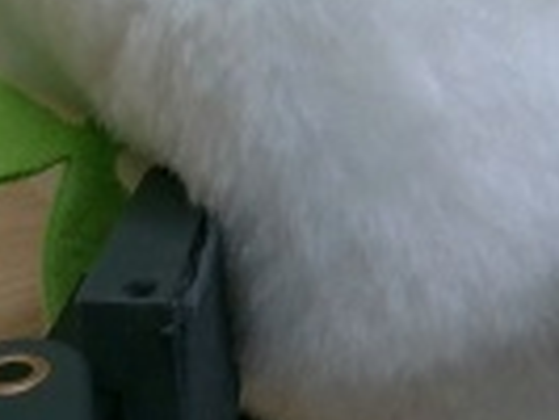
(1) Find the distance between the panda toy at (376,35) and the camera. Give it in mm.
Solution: 79 mm
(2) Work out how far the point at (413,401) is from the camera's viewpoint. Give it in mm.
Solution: 88 mm
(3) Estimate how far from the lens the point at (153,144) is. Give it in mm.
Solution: 90 mm
